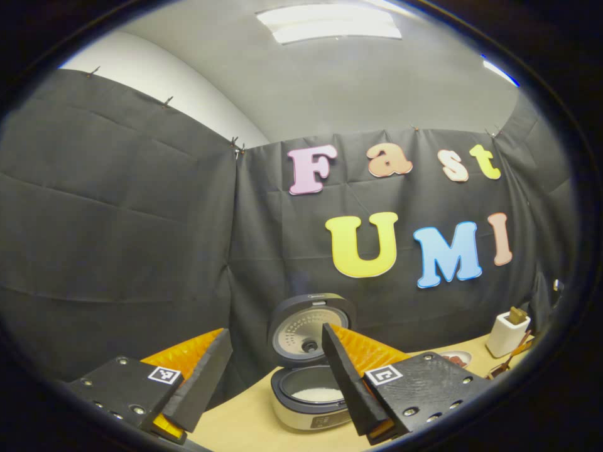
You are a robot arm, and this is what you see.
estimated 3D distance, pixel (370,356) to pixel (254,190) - 48.2 in
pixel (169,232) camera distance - 30.3 in
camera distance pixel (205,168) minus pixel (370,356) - 38.3 in
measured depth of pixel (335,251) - 37.1 in
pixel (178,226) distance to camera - 32.4 in
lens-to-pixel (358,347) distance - 4.5 in
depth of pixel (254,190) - 48.1 in
